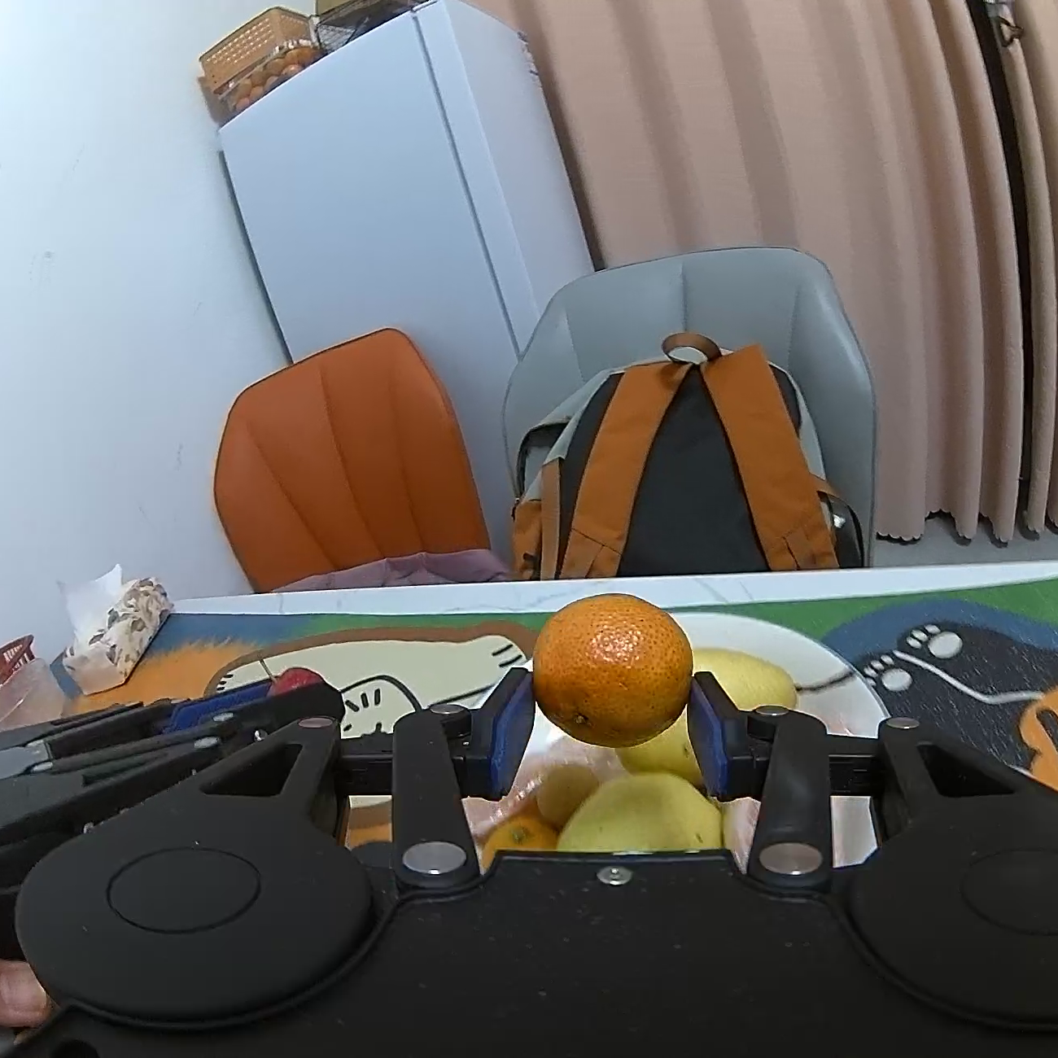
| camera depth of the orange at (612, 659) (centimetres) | 12.9 |
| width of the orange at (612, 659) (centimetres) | 3.6 |
